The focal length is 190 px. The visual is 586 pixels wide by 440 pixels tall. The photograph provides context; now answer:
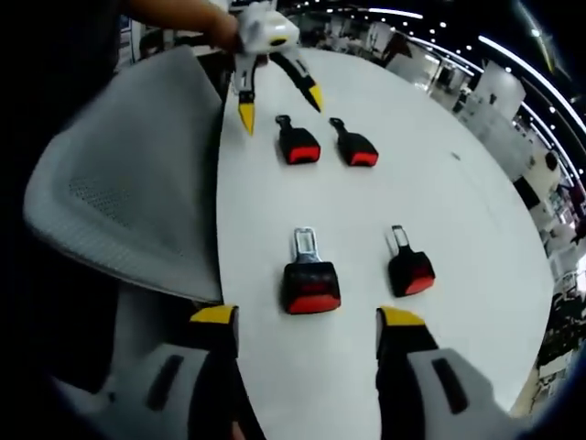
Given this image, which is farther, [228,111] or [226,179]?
[228,111]

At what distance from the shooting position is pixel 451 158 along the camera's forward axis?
0.386 meters

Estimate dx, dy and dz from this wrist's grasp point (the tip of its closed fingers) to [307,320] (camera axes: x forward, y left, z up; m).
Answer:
(0.039, -0.003, -0.028)

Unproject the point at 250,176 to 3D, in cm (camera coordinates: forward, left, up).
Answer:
(25.0, 6.6, 6.4)

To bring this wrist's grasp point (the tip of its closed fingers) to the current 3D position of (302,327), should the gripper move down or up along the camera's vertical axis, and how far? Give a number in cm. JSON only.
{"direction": "down", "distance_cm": 3.4}

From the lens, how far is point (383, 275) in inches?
7.72

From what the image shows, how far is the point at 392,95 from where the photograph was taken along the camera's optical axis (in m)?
0.590

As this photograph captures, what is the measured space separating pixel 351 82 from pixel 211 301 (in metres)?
0.803

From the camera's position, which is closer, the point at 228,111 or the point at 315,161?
the point at 315,161

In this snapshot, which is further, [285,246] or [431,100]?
[431,100]

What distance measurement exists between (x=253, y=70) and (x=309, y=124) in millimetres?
164

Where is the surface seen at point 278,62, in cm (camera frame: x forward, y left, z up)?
(21.8, 3.1, 24.6)

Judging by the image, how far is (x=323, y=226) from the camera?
0.724ft

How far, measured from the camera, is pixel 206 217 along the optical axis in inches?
8.74

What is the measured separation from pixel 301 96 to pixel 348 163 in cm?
28.8

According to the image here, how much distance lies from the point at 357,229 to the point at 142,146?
9.74 inches

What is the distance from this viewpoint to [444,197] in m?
0.286

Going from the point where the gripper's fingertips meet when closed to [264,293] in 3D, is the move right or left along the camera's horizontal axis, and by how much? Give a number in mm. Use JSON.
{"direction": "left", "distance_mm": 37}

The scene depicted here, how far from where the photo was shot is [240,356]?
0.457 feet

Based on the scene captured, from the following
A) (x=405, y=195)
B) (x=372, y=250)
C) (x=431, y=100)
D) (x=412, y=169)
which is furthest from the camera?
(x=431, y=100)

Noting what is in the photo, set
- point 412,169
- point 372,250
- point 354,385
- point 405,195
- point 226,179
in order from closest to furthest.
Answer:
1. point 354,385
2. point 372,250
3. point 226,179
4. point 405,195
5. point 412,169

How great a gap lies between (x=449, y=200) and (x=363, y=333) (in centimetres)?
29.5

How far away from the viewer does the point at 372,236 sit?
221 mm

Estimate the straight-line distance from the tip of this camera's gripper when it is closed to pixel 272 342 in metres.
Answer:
0.059

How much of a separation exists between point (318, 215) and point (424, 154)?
12.93 inches

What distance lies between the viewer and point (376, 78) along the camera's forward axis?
74.6 cm

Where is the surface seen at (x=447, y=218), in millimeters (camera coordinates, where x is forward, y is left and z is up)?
(257, -251, 10)
